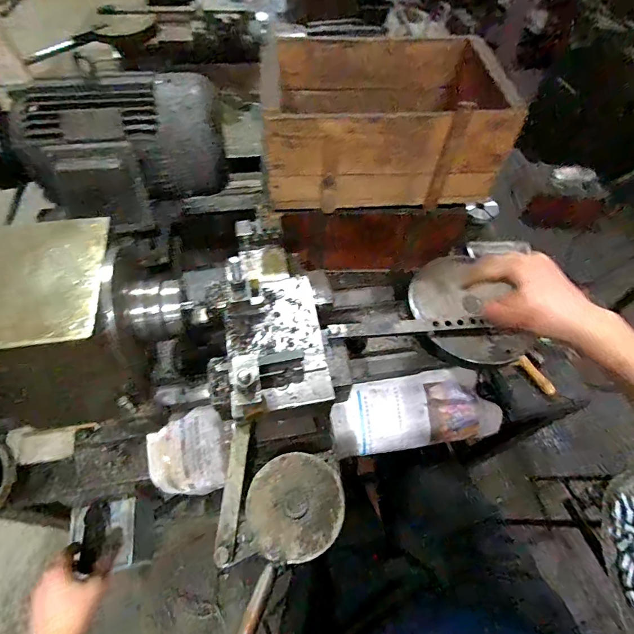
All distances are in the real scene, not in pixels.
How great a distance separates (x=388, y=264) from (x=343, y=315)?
0.190 metres

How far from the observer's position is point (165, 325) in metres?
0.431

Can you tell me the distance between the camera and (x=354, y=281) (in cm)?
79.0

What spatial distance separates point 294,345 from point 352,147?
30.1 cm

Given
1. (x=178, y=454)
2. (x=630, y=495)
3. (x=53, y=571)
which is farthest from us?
(x=630, y=495)

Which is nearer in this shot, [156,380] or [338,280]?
[156,380]

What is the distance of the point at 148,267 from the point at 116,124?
0.738 feet

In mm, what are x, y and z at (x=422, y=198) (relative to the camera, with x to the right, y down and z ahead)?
(170, -192, 627)

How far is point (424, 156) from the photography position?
1.849 ft

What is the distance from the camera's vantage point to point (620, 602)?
1.837 feet

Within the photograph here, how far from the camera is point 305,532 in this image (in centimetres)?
38.6

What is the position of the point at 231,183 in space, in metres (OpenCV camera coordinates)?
(-0.157, -0.245, 0.711)

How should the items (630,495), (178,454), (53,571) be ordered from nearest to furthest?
(53,571), (178,454), (630,495)

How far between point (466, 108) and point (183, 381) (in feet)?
1.707

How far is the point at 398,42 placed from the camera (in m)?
0.644

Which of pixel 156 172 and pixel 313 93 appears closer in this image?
pixel 156 172

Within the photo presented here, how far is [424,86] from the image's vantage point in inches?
26.35

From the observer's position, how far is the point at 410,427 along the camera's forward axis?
0.599 meters

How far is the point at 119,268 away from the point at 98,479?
1.067 feet

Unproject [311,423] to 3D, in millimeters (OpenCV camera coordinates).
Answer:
(-7, 127, 461)

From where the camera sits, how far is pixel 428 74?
0.657m

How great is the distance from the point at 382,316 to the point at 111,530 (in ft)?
1.692

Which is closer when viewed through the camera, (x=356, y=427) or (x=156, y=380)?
(x=156, y=380)
